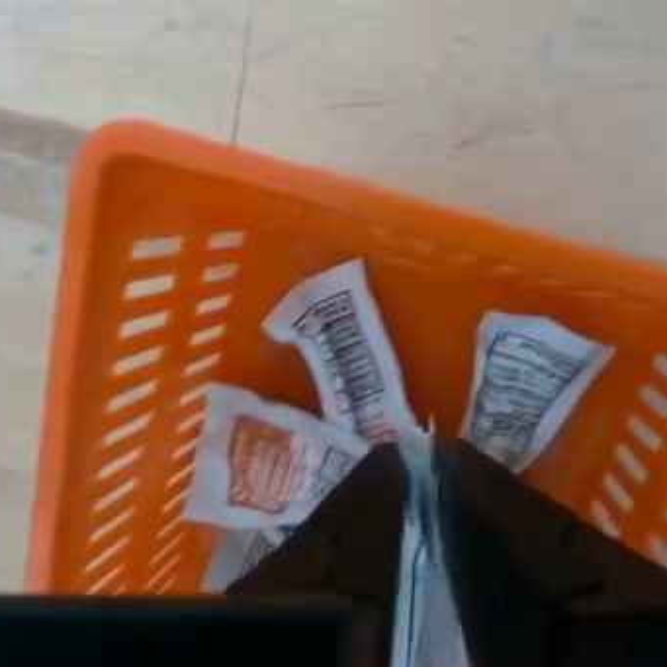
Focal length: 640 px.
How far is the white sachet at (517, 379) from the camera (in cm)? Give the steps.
Physical size ≈ 2.4 cm
Opposite edges: (475, 352), (568, 413)
Size in the image = √((568 - 475)² + (413 - 352)²) = 111 px
Depth = focal length · physical size / size in the image = 640 · 2.4 / 111 = 13.8 cm
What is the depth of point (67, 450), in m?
0.105
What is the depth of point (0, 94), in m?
0.149
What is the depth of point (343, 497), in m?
0.081
